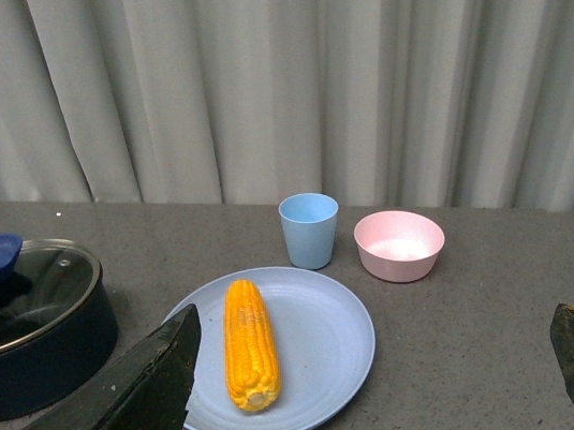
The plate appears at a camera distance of 45.4 cm.
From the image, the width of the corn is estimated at 4.7 cm.
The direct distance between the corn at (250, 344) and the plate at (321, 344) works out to 8.9 cm.
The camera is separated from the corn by 39.5 cm.
